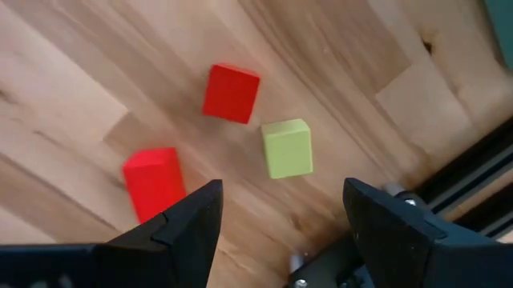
If crop_x is updated from the black frame rail located at <473, 167>'s center x to the red cube located at <231, 94>'s center x, does the crop move toward the left or right?
Answer: left
Looking from the camera, should the label 'the black frame rail located at <473, 167> is on the left of the red cube located at <231, 94>' be rejected?
Answer: yes
Starting at the red block located at <152, 183> and applying the offset to the yellow-green cube located at <286, 148> twice, on which side of the yellow-green cube located at <286, 148> do you land, left or right?
Answer: right
If the red block located at <152, 183> is dragged toward the yellow-green cube located at <286, 148>, which side of the red block located at <152, 183> leads, left or right?
Answer: right
